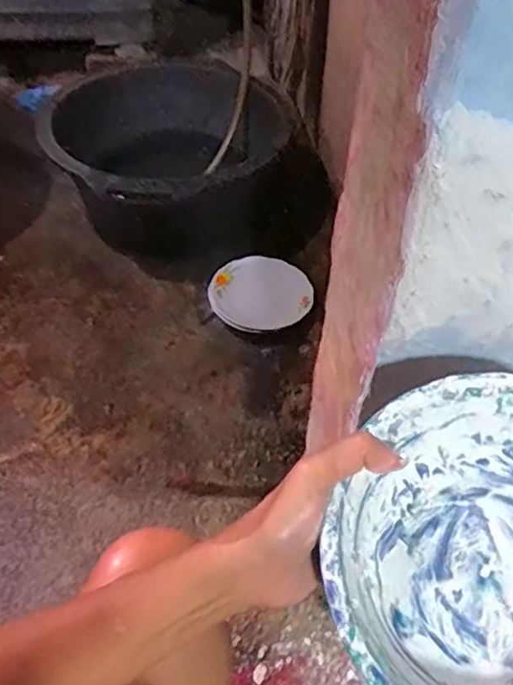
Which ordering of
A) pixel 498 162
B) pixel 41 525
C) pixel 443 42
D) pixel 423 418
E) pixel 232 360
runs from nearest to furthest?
pixel 443 42 < pixel 498 162 < pixel 423 418 < pixel 41 525 < pixel 232 360

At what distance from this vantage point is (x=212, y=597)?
1.090 ft

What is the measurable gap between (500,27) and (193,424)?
0.909 meters

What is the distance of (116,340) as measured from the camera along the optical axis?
1.244 m

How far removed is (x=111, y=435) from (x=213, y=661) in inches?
25.05

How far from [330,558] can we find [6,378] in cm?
96.5

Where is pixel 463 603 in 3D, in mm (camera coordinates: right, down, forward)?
(118, 148, 348)

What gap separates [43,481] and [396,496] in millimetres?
758

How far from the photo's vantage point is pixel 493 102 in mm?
290

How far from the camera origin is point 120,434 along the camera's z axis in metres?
1.075

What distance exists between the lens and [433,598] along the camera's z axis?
0.352 m

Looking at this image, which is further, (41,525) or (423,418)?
(41,525)

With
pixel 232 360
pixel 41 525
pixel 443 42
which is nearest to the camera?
pixel 443 42

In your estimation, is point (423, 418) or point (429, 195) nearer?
point (429, 195)

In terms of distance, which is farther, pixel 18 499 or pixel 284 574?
pixel 18 499

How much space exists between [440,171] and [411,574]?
9.03 inches

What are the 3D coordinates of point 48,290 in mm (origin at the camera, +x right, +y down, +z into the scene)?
(-418, -105, 1292)

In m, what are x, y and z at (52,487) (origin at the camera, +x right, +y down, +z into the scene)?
(-0.314, 0.225, 0.994)

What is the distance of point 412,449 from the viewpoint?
37.0 centimetres

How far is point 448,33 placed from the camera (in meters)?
0.270

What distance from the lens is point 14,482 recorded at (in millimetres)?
999

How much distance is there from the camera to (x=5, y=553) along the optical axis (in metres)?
0.924

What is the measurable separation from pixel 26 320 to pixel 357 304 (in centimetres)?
93.9
